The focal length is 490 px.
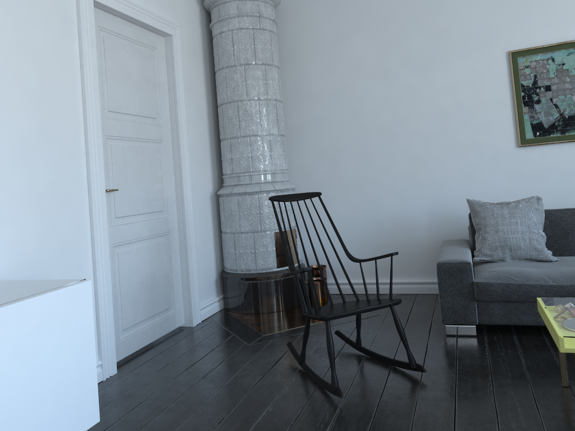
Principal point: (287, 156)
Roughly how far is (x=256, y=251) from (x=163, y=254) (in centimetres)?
81

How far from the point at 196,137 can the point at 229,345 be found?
1766 mm

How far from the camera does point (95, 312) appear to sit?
117 inches

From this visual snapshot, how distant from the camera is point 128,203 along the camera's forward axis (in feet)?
11.2

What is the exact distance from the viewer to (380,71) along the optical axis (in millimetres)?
4539

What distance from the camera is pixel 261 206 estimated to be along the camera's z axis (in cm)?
421

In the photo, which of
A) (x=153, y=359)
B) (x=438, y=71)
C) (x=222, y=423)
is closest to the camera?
(x=222, y=423)

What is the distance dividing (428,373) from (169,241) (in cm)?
213

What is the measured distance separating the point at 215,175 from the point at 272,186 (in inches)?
24.4

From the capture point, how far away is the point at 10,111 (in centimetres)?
253

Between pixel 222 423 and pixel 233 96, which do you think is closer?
pixel 222 423

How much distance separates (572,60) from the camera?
13.2ft

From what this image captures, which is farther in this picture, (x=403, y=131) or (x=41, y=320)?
(x=403, y=131)

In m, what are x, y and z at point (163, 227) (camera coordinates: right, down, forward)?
(-0.95, 0.54, 3.79)

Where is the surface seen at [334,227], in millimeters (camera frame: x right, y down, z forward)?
(308, 458, 3213)

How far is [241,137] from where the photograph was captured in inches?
169

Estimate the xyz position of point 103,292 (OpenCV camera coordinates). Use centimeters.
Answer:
(-112, 82, 300)

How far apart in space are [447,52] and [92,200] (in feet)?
10.3

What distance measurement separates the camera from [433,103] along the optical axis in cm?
438

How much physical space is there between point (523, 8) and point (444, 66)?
776 mm

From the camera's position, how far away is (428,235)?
14.3 feet

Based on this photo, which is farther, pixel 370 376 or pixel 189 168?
pixel 189 168

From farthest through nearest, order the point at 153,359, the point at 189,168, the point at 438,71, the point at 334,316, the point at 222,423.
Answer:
1. the point at 438,71
2. the point at 189,168
3. the point at 153,359
4. the point at 334,316
5. the point at 222,423
